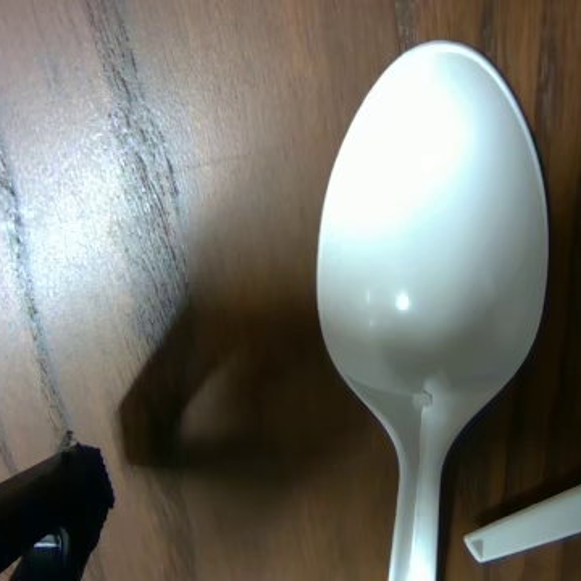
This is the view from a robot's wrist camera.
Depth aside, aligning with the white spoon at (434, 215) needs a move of 1.5 cm to the right and 4.6 cm up.
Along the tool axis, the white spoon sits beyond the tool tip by 1.0 cm.
